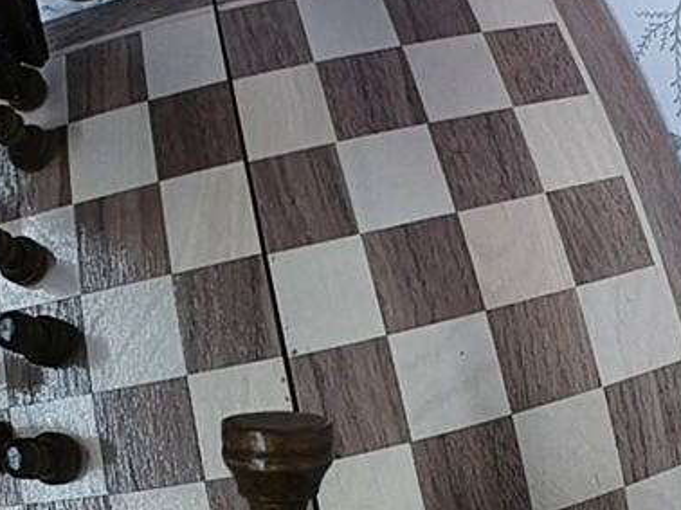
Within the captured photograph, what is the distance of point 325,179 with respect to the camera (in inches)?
7.27

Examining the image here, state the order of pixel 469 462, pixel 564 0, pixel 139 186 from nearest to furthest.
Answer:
pixel 469 462 → pixel 139 186 → pixel 564 0

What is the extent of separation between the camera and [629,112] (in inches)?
7.59

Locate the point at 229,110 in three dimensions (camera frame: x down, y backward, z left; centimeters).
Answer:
(-4.6, -19.1, 3.5)

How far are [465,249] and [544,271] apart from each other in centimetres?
2.5

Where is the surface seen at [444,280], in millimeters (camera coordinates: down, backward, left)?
(7, -176, -30)

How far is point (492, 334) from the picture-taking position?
0.172 meters

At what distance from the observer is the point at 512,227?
0.181 meters

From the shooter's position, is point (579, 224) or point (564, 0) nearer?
point (579, 224)

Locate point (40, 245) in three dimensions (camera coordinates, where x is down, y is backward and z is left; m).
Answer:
(-0.003, -0.177, 0.094)

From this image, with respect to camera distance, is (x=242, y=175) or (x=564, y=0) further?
(x=564, y=0)

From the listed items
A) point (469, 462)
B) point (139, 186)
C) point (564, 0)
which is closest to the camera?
point (469, 462)

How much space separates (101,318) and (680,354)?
0.177m

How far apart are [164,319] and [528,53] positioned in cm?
14.8

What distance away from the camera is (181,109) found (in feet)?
0.629

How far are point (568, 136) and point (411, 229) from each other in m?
0.063

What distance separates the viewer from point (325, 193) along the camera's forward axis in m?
0.183

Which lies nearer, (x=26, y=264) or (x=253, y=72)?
(x=26, y=264)

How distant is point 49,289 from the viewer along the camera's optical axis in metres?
0.176

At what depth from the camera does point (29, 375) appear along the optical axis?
0.168 meters

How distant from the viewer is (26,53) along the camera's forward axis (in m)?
0.167

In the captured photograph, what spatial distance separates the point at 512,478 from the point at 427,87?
4.82 inches

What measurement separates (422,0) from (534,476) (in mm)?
159
